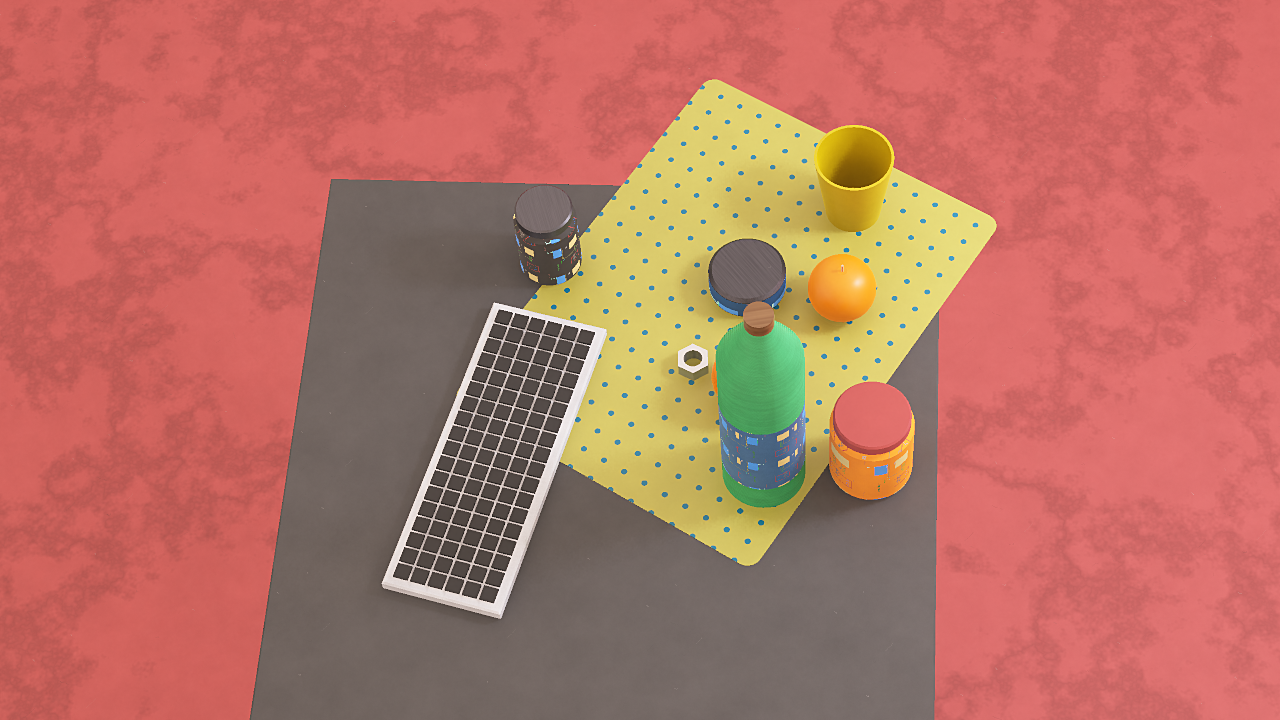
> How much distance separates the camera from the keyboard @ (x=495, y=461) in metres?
2.90m
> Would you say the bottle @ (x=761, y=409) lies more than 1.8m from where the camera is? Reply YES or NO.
YES
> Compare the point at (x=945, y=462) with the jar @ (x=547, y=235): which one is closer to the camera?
The jar @ (x=547, y=235)
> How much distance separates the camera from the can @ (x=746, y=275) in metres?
2.98m
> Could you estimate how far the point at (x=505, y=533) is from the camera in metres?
2.85m
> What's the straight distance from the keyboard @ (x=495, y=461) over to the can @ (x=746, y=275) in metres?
0.35m
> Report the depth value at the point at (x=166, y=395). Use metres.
4.02m
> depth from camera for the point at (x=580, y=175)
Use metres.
4.18m
